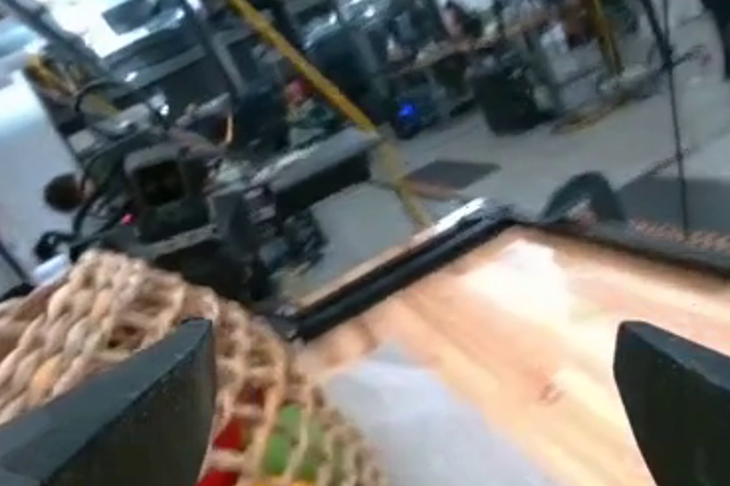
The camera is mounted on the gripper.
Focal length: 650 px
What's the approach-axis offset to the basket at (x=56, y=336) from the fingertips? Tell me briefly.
Estimated 149 mm.

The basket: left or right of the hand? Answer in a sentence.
It's left for the basket.

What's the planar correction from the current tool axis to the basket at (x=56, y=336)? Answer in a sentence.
It's 145 mm to the left and 83 mm down in the gripper's frame.

